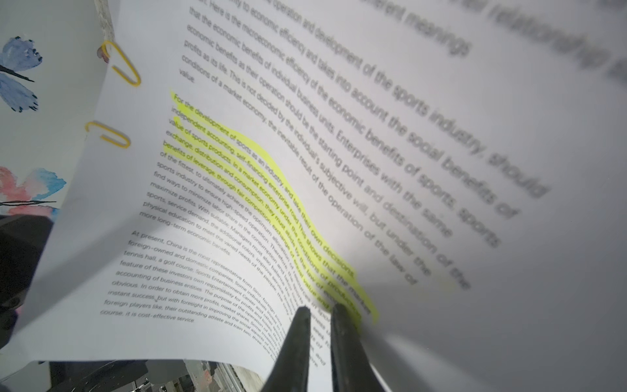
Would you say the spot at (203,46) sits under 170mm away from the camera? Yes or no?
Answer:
Yes
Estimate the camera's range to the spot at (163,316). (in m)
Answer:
0.134
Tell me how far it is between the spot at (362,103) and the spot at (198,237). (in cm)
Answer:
10.8
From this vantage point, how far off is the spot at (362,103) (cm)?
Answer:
6.2
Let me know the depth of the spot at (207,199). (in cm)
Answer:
11.2
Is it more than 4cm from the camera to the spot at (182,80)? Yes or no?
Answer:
Yes
